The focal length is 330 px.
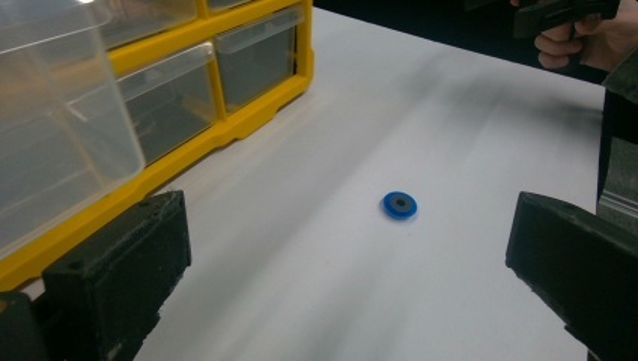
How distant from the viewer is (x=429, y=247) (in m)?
0.260

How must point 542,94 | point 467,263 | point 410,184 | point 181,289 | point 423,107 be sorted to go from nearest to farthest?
point 181,289
point 467,263
point 410,184
point 423,107
point 542,94

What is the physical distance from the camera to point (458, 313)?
22.4cm

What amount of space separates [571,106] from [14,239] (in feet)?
1.762

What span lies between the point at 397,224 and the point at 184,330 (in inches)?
6.92

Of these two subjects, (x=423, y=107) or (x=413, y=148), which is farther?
(x=423, y=107)

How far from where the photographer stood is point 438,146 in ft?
1.143

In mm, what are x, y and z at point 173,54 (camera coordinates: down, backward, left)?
(-93, -239, 107)

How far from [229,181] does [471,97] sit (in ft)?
1.061

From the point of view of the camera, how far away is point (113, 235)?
0.063 meters

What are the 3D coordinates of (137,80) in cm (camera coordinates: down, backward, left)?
(-6.8, -22.0, 12.3)

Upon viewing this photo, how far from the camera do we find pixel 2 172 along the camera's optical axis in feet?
0.332

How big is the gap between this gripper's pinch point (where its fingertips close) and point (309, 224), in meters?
0.159

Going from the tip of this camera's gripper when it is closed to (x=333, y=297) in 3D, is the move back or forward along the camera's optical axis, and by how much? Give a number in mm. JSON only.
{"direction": "forward", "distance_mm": 114}

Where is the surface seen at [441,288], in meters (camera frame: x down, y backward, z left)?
(0.078, -0.236, -0.089)

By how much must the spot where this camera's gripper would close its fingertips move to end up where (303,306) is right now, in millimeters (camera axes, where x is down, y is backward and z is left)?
(78, -108, 20)

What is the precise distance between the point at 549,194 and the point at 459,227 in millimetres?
108

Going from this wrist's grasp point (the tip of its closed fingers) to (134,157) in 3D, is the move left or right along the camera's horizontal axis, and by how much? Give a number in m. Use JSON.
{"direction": "left", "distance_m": 0.085}

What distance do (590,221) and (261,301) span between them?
0.643 feet

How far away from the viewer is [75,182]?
11.9cm

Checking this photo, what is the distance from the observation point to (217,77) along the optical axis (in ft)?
0.936

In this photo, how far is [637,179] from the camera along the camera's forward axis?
1234 mm

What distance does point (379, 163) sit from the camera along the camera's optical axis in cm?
32.6

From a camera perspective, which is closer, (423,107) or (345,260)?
(345,260)

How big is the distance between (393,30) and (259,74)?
1.083 ft

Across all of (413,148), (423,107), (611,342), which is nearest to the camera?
(611,342)

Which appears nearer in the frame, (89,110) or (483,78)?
(89,110)
